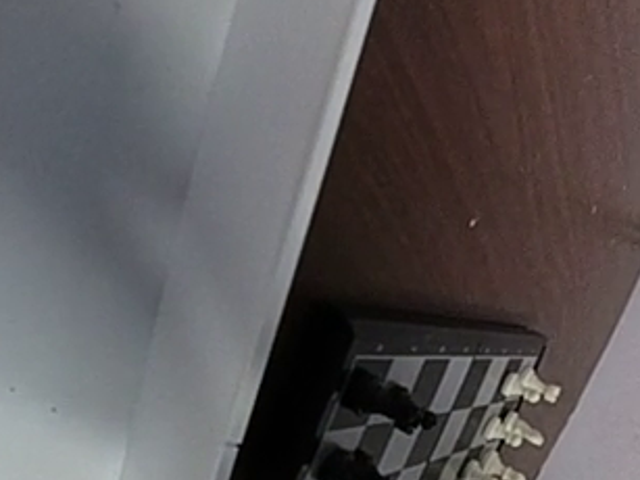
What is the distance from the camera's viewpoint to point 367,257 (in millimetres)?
277

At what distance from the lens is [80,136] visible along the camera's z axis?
0.500 feet

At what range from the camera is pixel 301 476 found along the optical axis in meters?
0.264

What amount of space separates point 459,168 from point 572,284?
280 mm

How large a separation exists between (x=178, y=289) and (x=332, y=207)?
0.077m

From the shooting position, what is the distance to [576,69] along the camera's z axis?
395mm

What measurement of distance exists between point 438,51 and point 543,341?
27.1 cm

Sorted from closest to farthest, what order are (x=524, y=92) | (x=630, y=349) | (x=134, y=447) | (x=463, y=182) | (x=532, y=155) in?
(x=134, y=447)
(x=463, y=182)
(x=524, y=92)
(x=532, y=155)
(x=630, y=349)

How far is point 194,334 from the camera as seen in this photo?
0.598 feet

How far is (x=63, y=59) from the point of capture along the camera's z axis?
0.466ft

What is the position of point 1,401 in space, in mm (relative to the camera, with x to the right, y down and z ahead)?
(-79, 40, 158)

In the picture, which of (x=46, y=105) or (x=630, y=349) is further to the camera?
(x=630, y=349)

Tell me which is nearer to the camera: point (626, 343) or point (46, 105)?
point (46, 105)

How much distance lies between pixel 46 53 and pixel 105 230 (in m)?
0.048

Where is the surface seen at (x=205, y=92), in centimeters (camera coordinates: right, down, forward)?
(-2.9, -3.9, 17.9)

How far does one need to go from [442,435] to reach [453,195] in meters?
0.141

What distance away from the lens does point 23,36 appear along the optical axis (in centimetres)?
13.2

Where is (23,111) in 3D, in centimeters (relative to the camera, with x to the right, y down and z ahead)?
(-6.2, -2.8, 13.9)

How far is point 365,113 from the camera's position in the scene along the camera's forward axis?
243 mm

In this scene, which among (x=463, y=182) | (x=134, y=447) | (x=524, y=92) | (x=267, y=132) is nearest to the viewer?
(x=267, y=132)

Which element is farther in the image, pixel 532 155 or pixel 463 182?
pixel 532 155

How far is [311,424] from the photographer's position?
0.258m

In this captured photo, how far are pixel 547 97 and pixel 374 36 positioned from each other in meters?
0.177
